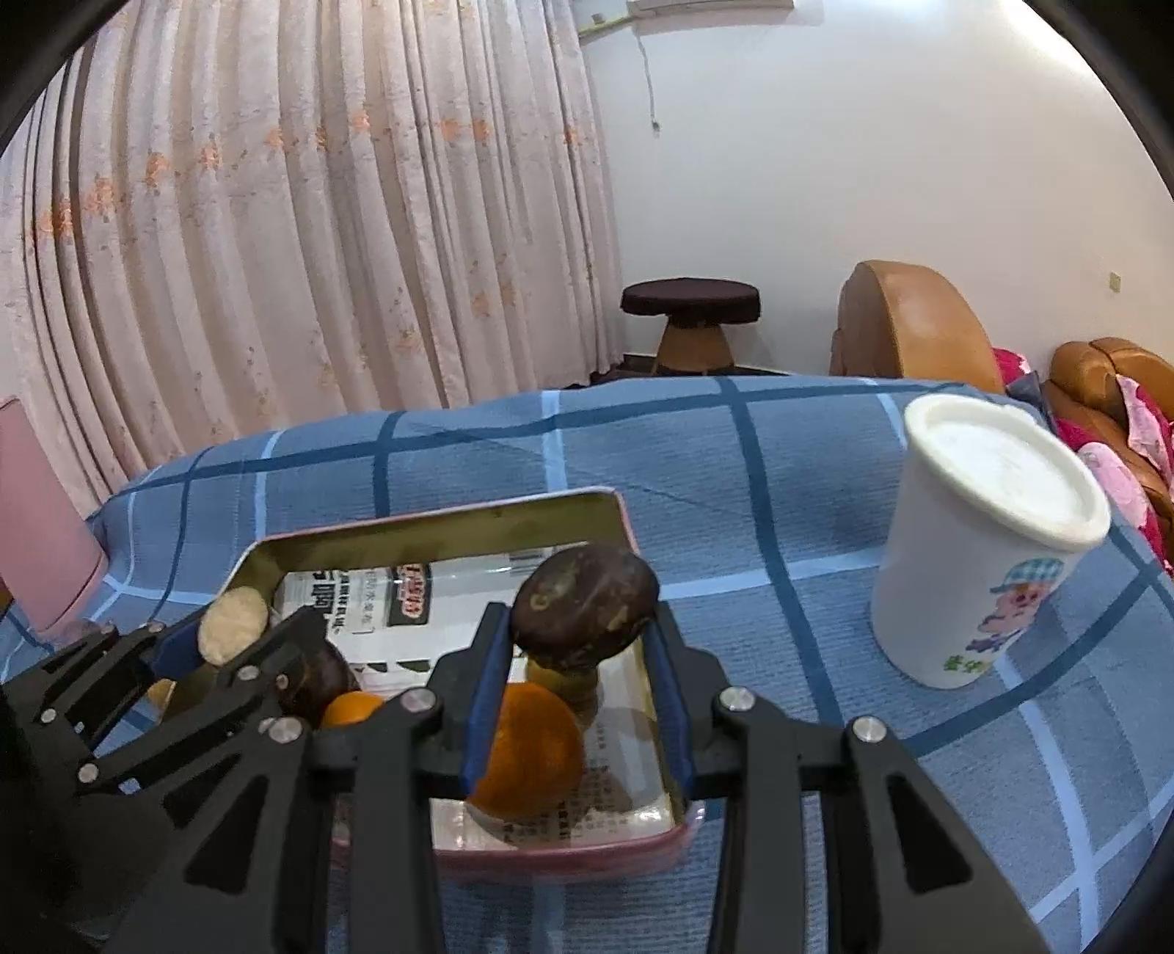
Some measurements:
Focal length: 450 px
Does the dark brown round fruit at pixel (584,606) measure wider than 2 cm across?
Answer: Yes
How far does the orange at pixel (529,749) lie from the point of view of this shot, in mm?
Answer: 116 mm
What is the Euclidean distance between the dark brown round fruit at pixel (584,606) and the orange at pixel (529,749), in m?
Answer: 0.050 m
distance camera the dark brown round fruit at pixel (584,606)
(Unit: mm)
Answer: 105 mm
